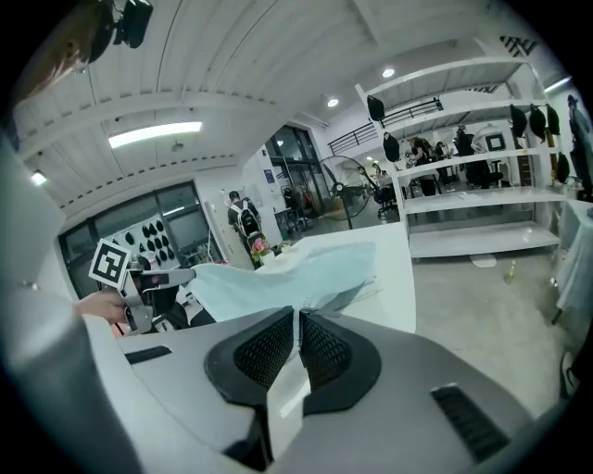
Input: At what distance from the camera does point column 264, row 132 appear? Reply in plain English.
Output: The distance between the lens and point column 264, row 132 is 2.44 m.
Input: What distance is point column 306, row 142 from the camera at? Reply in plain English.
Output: Seen from the camera, point column 306, row 142 lies at a depth of 5.98 m.
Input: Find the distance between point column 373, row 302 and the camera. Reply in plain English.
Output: Point column 373, row 302 lies at roughly 0.27 m from the camera.
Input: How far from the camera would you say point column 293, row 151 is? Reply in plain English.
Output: The range from the camera to point column 293, row 151 is 5.34 m.
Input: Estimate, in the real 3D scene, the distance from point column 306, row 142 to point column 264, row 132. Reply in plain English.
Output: The vector from point column 306, row 142 to point column 264, row 132 has a length of 4.50 m.
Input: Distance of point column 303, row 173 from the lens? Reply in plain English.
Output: The camera sees point column 303, row 173 at a depth of 5.52 m.
